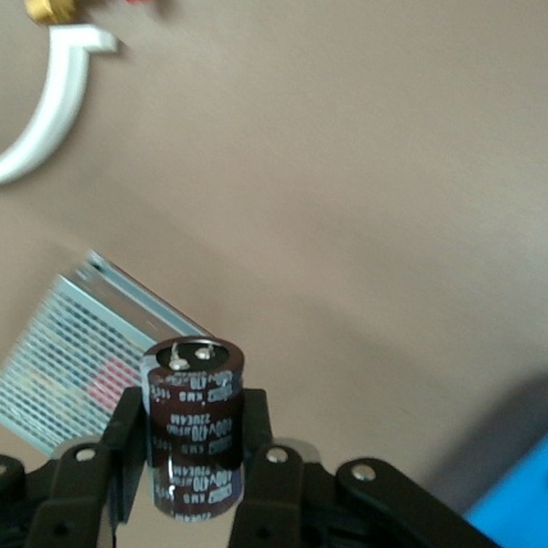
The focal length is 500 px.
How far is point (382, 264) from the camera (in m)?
0.289
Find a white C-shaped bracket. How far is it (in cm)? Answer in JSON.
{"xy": [73, 42], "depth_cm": 26.1}
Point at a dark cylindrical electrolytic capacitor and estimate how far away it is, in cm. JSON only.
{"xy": [190, 374], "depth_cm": 13.4}
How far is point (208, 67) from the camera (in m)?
0.276
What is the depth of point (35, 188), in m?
0.308
